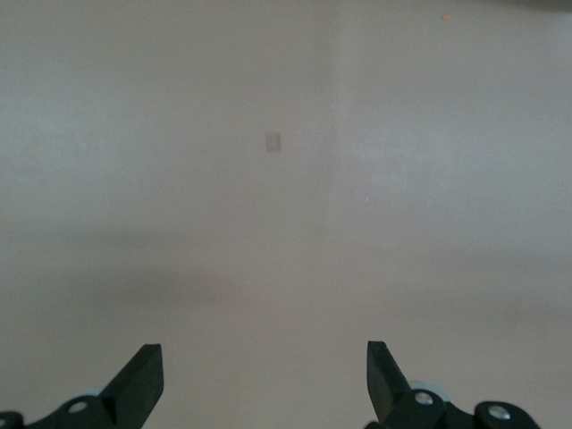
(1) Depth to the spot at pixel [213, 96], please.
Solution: 53.8cm
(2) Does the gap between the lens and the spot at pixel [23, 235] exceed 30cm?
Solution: yes
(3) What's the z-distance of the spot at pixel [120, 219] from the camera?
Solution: 54.9cm
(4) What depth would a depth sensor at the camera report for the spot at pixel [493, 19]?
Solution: 55.3cm
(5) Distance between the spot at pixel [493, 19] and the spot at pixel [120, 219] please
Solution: 68.0cm
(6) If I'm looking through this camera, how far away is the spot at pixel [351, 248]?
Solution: 57.7cm
